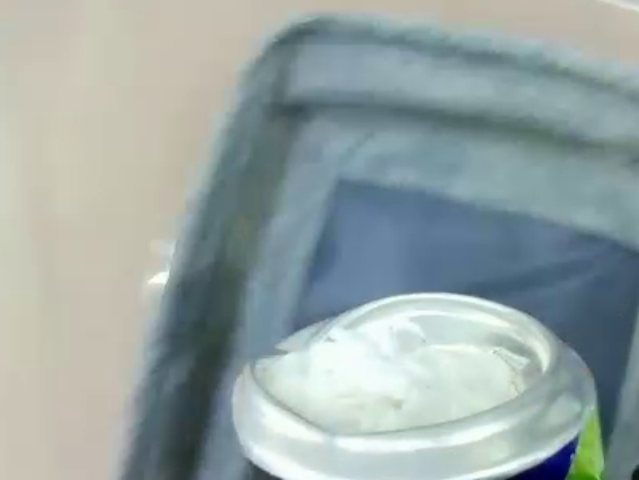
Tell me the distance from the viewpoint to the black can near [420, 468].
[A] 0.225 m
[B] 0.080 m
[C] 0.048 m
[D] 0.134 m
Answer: B
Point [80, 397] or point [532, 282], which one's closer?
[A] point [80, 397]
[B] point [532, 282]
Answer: B
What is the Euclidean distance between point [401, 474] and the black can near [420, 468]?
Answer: 0.003 m.
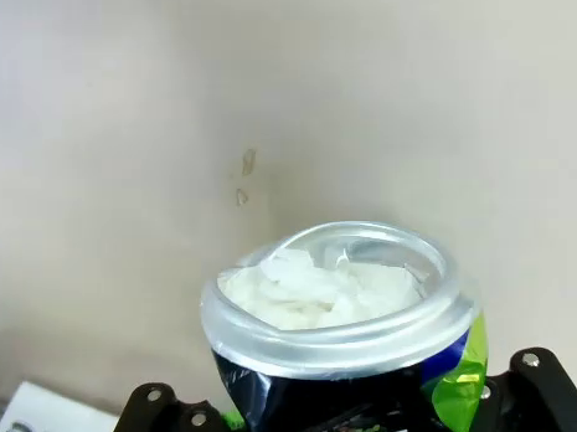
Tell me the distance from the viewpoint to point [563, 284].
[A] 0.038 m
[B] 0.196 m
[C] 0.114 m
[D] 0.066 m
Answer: B
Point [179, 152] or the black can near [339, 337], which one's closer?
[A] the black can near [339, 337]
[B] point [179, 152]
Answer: A
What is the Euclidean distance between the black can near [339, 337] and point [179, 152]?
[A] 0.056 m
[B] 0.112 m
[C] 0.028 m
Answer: B
